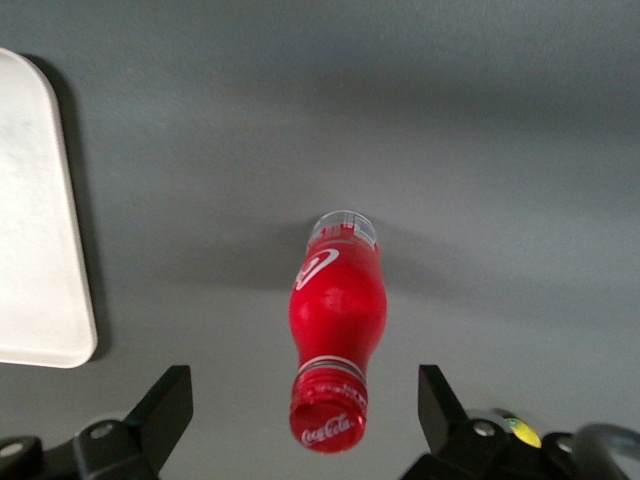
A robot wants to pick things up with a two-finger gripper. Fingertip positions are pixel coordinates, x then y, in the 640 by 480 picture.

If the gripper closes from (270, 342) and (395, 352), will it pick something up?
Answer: Yes

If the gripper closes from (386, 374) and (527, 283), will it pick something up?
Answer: No

